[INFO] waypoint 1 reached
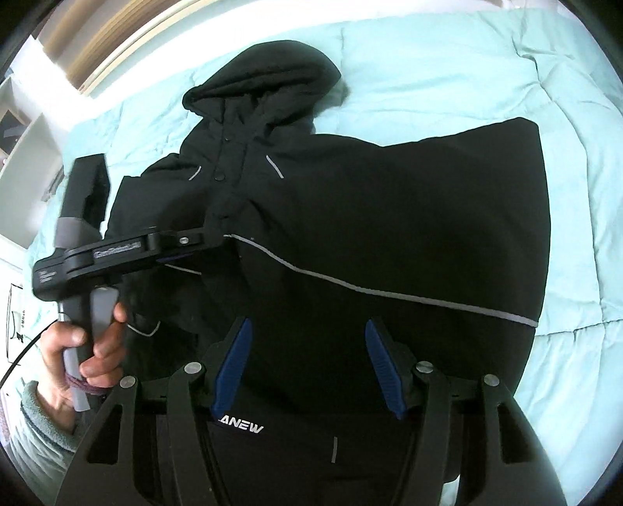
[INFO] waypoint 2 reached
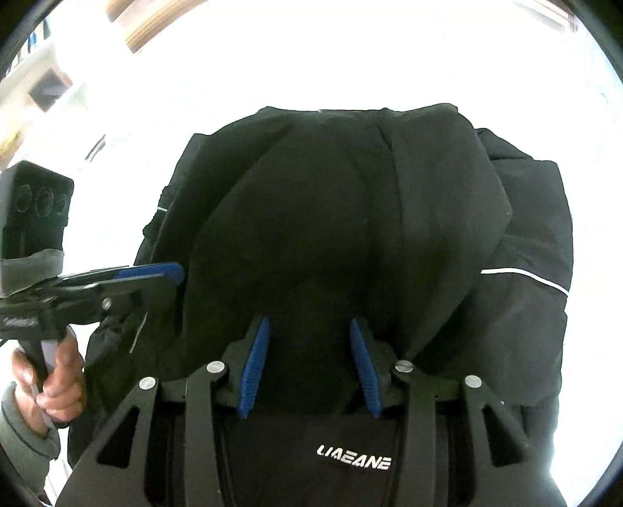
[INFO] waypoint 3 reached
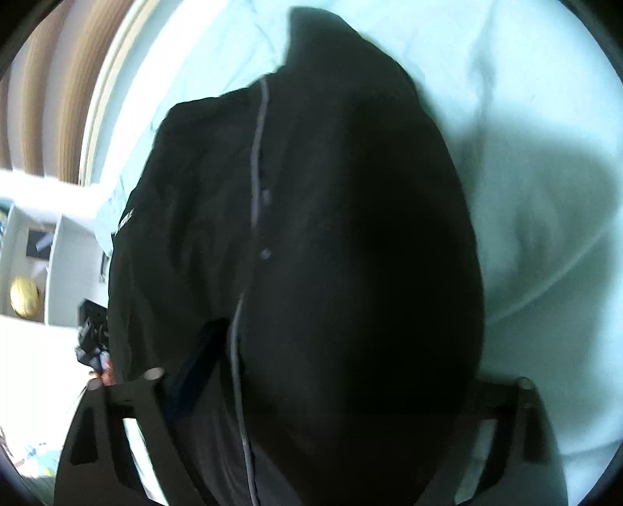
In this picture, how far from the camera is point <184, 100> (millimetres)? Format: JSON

{"value_mm": 351}

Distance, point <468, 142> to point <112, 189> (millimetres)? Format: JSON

{"value_mm": 1071}

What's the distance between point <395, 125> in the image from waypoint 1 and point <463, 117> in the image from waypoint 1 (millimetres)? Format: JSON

{"value_mm": 106}

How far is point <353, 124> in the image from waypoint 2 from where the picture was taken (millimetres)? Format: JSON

{"value_mm": 151}

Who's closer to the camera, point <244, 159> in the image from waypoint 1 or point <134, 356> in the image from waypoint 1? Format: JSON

{"value": "point <134, 356> in the image from waypoint 1"}

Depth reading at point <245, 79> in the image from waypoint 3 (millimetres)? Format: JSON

{"value_mm": 237}

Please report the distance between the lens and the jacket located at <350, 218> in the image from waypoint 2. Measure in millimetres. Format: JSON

{"value_mm": 132}

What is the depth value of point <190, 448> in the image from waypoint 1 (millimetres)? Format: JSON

{"value_mm": 41}

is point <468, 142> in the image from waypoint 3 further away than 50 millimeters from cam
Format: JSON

{"value": true}

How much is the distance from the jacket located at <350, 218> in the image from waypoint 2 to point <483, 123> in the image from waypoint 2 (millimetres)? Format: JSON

{"value_mm": 298}

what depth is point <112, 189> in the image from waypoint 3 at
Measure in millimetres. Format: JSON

{"value_mm": 676}

